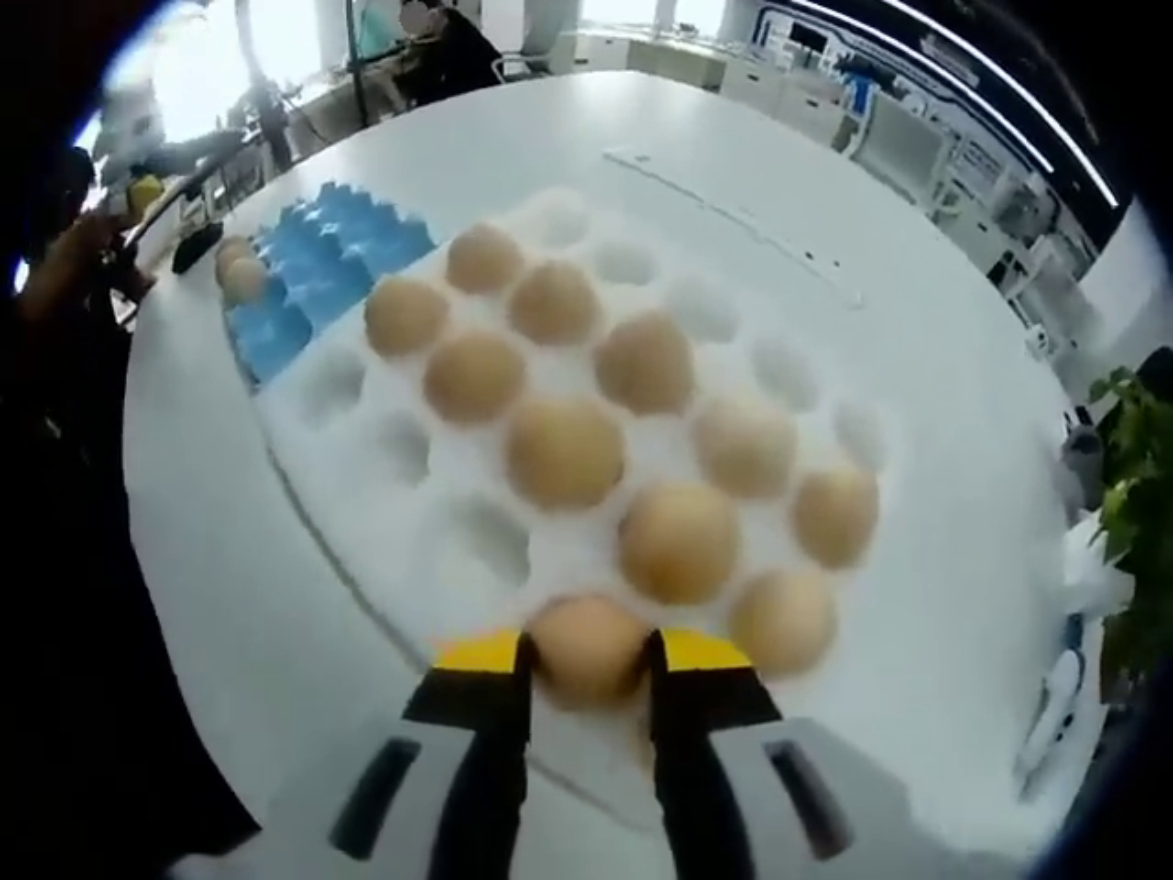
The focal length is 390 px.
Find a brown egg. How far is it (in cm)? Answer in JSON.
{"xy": [682, 530], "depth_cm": 12.0}
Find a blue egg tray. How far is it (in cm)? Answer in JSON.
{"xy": [327, 248], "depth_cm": 19.3}
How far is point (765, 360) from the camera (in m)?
0.173
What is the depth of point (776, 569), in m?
0.123
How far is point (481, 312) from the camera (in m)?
0.170
